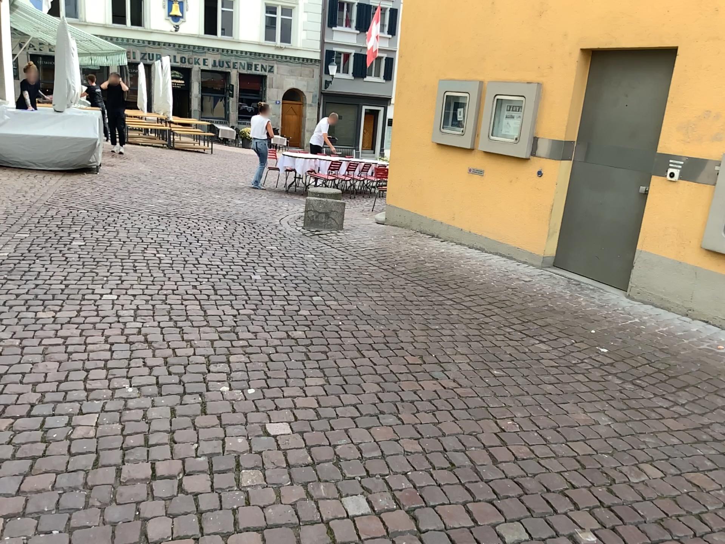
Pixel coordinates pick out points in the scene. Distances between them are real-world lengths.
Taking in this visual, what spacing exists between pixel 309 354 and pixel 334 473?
3.90 feet

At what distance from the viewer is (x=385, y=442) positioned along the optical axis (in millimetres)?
2553

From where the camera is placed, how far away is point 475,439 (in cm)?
266

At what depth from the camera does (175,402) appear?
2.70 meters

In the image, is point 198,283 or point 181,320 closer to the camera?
point 181,320

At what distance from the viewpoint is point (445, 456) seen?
249cm

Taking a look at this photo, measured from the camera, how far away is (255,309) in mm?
4117

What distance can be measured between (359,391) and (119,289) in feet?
7.00

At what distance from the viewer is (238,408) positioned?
2713 millimetres

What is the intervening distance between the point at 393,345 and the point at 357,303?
86 cm

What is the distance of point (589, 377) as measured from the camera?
3492 millimetres

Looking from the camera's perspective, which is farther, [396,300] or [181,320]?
[396,300]

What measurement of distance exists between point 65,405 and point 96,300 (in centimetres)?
150

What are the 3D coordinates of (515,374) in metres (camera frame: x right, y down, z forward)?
(0.91, 0.58, 3.44)

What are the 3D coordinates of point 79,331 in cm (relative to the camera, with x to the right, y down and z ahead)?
(-158, 34, 344)

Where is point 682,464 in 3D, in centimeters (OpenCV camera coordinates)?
(142, 83, 262)

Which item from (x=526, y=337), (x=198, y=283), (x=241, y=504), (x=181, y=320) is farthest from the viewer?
(x=198, y=283)

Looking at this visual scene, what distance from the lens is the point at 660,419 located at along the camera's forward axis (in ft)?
9.96

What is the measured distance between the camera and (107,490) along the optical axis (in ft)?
6.77

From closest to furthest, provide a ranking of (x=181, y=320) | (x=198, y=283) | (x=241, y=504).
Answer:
(x=241, y=504), (x=181, y=320), (x=198, y=283)

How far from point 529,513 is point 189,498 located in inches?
47.4

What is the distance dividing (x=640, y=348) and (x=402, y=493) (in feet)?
8.33
